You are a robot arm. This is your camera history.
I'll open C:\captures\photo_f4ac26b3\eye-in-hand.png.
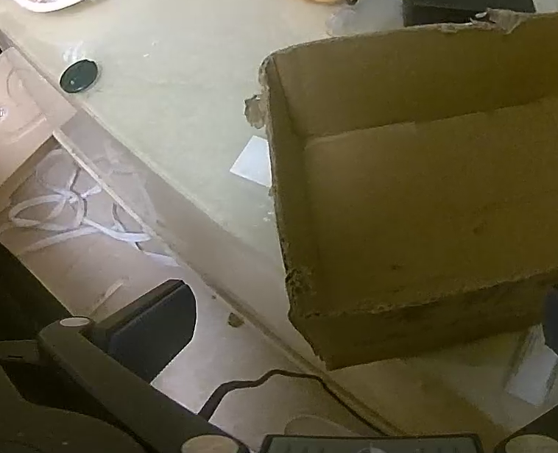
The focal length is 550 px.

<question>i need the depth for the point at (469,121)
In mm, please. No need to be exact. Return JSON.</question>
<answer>{"result_mm": 296}</answer>
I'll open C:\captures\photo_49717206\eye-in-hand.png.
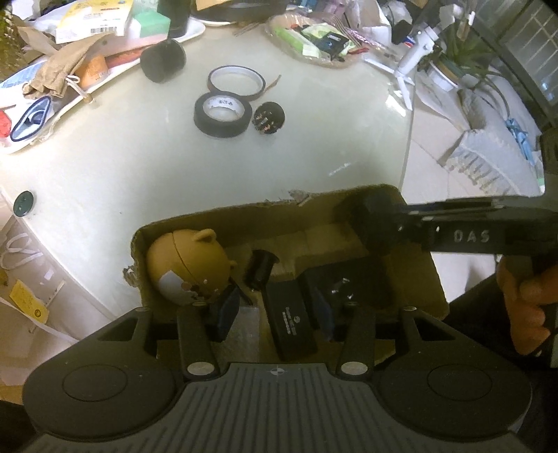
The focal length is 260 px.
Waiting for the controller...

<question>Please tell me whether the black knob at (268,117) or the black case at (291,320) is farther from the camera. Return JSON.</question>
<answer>{"result": "black knob"}</answer>
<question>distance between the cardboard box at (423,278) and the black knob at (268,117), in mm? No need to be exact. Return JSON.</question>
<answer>{"result_mm": 250}</answer>
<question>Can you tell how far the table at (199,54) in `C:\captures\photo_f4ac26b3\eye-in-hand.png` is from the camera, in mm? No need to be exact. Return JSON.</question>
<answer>{"result_mm": 371}</answer>
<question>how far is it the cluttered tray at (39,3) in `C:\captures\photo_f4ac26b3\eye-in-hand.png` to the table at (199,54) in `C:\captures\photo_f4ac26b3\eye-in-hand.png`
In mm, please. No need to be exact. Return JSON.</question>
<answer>{"result_mm": 164}</answer>
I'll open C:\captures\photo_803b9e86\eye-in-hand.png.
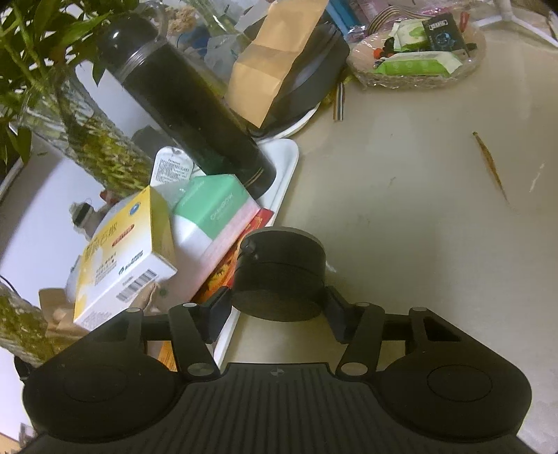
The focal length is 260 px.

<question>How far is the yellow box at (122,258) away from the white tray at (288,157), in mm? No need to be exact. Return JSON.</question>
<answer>{"result_mm": 198}</answer>
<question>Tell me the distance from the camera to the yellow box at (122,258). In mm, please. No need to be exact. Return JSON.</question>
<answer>{"result_mm": 172}</answer>
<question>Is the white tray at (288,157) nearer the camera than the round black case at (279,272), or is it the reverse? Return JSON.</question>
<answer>{"result": "round black case"}</answer>
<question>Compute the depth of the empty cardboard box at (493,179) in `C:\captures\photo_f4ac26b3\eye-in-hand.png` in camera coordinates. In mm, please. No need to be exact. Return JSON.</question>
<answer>{"result_mm": 278}</answer>
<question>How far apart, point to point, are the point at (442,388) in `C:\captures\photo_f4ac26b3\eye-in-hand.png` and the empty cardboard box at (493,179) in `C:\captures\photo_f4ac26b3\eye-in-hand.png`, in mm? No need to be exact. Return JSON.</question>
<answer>{"result_mm": 115}</answer>
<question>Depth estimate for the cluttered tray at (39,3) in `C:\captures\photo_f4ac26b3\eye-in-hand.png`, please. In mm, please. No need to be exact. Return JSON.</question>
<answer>{"result_mm": 403}</answer>
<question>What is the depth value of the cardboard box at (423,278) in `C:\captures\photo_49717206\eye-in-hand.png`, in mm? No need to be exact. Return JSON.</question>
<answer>{"result_mm": 214}</answer>
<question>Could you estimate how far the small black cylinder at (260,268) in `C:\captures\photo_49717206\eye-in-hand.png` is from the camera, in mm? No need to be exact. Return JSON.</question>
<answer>{"result_mm": 222}</answer>
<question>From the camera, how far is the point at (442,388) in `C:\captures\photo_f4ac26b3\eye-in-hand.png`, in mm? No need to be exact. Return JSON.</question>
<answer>{"result_mm": 248}</answer>
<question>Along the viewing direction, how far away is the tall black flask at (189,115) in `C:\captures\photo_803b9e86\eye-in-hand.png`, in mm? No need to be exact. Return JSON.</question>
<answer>{"result_mm": 218}</answer>
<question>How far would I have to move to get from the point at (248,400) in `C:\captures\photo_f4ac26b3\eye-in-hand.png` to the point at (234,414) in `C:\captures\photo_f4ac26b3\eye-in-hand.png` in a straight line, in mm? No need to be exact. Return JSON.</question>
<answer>{"result_mm": 27}</answer>
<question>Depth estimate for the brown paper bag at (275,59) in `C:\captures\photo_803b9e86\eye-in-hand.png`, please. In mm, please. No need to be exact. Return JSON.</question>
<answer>{"result_mm": 259}</answer>
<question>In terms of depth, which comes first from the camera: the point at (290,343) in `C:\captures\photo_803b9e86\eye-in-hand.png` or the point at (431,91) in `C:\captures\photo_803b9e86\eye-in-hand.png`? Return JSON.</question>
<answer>{"result": "point at (290,343) in `C:\\captures\\photo_803b9e86\\eye-in-hand.png`"}</answer>
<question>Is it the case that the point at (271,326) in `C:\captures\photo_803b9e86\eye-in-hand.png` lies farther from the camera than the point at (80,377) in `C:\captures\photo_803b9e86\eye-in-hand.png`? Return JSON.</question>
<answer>{"result": true}</answer>
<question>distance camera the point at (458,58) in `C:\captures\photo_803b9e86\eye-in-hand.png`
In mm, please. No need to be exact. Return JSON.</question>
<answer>{"result_mm": 194}</answer>
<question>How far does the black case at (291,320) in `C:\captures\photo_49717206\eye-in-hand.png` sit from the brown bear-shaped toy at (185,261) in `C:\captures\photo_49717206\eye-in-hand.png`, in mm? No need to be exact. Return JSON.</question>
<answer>{"result_mm": 108}</answer>
